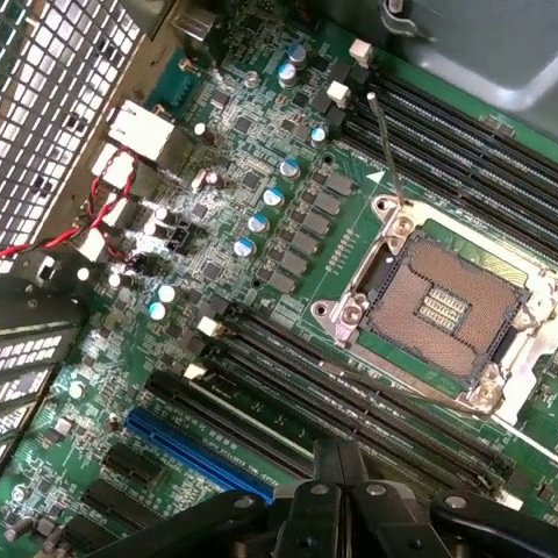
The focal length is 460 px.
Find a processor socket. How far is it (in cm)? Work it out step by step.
Pixel: (441, 308)
Endpoints: (386, 278), (501, 340)
Size in the image = √((501 − 386)² + (340 − 278)²) = 131 px
Physical size ≈ 5.9 cm
Distance from the camera = focal length × physical size / size in the image = 460 × 5.9 / 131 = 20.7 cm
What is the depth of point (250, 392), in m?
0.208
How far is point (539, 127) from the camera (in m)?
0.203
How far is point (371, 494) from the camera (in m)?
0.103
